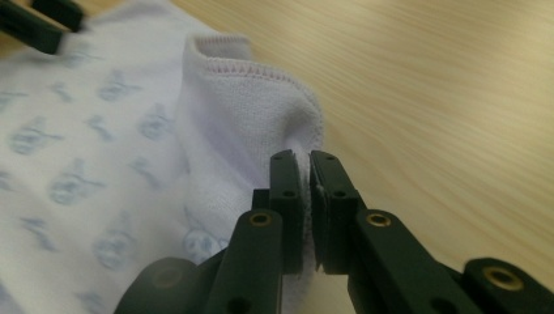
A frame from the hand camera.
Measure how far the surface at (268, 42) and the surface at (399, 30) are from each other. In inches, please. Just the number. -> 4.5
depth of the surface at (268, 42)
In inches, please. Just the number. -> 9.4
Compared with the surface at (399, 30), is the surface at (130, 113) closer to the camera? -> yes
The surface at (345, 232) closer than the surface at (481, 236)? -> yes
